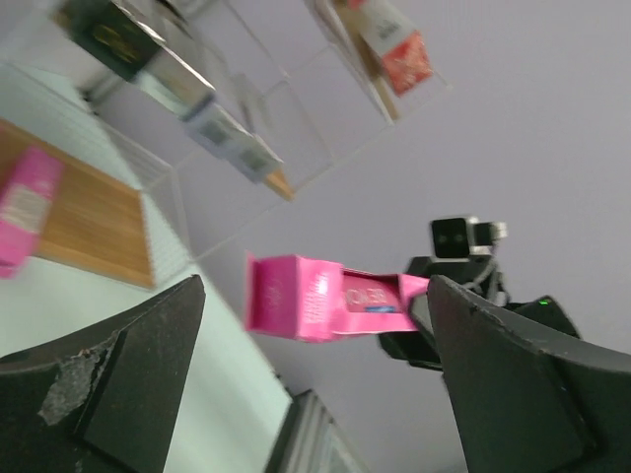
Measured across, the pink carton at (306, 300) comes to 3.9 centimetres.
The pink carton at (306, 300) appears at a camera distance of 17.1 centimetres.
